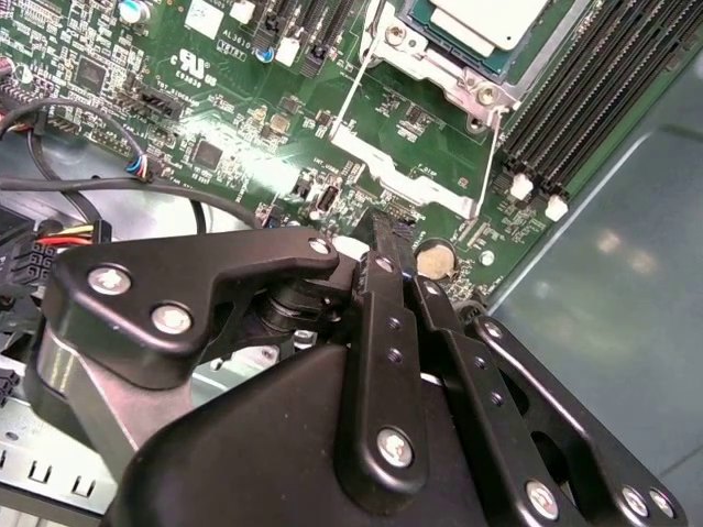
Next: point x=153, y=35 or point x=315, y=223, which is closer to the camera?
That's point x=153, y=35.

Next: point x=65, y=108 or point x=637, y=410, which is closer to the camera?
That's point x=637, y=410.

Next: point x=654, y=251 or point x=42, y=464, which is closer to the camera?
That's point x=654, y=251.

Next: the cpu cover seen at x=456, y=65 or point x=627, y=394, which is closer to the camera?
That's point x=627, y=394.

